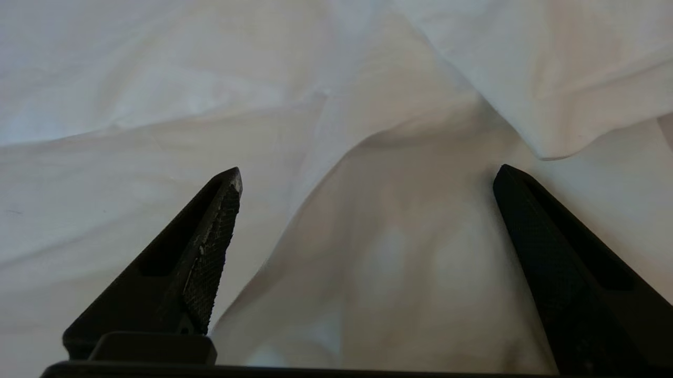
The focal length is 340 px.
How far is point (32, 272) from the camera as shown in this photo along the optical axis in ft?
0.473

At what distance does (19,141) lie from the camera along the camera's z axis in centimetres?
18.3

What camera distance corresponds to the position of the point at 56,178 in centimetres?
16.8

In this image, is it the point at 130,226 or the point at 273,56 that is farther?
the point at 273,56

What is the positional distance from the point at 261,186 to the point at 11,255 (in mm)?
113

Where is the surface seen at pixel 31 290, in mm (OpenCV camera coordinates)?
(-128, 41, 140)

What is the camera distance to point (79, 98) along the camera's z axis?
0.643ft

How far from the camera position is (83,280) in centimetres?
14.2

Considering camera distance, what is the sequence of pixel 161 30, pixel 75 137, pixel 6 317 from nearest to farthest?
pixel 6 317, pixel 75 137, pixel 161 30

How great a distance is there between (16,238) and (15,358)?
0.054 m

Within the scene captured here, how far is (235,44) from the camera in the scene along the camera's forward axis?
212 millimetres

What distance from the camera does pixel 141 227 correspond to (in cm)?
15.3

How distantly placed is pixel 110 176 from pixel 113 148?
18 mm

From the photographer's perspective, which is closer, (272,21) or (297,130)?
(297,130)

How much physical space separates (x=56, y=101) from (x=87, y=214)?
0.286 feet

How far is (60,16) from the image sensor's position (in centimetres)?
23.4

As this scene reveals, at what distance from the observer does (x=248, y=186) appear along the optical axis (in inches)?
6.31

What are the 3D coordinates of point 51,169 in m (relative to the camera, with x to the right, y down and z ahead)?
(-0.145, -0.012, 0.171)

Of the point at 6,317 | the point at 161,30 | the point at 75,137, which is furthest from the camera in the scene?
the point at 161,30

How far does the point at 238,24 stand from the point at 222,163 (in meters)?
0.110

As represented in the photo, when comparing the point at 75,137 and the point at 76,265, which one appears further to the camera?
the point at 75,137

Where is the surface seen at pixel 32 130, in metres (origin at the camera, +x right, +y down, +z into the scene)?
(-0.169, -0.035, 0.186)

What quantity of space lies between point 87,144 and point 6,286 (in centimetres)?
7.6
